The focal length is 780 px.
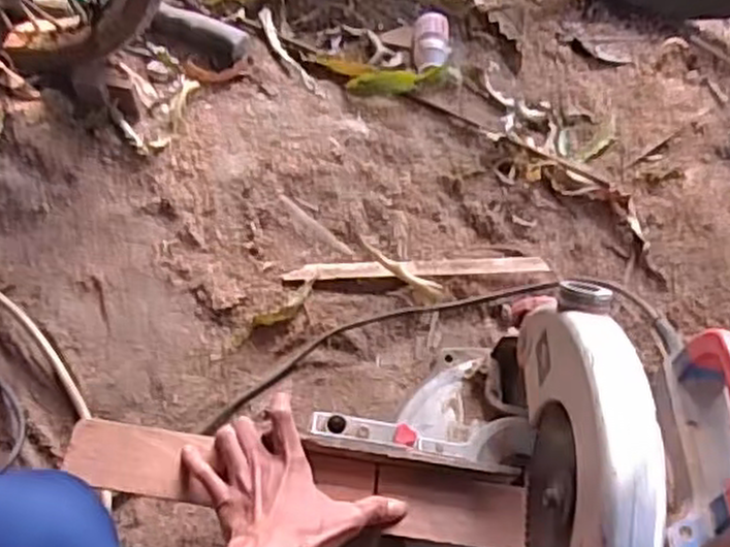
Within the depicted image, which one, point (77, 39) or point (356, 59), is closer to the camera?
point (77, 39)

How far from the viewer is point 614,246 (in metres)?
0.832

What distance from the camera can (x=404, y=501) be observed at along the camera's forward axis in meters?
0.648

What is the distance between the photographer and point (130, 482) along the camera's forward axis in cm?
62.5

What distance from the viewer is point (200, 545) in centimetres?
67.1

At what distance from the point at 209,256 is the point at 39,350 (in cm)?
18.1

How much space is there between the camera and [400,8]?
0.958 m

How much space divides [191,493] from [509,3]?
70.4 centimetres

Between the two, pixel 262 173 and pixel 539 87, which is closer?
pixel 262 173

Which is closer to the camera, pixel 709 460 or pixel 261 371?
pixel 709 460

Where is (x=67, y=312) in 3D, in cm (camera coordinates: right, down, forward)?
(-28.4, 3.7, 74.0)

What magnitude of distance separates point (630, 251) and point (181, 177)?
0.475 metres

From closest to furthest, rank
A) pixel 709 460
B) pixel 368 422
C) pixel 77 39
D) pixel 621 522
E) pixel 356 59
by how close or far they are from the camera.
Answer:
pixel 621 522 < pixel 709 460 < pixel 368 422 < pixel 77 39 < pixel 356 59

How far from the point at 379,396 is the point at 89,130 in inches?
16.39

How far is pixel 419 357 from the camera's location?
767mm

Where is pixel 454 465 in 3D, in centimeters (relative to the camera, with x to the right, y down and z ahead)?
(7.4, 16.0, 65.4)

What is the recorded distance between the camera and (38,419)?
0.701 meters

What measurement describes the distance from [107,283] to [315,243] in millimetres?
208

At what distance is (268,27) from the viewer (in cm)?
92.3

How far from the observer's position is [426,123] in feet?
2.872

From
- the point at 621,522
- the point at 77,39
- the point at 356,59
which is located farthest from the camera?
the point at 356,59

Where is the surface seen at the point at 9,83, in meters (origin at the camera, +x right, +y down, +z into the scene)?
(-0.388, -0.208, 0.843)

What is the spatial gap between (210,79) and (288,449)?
455 mm
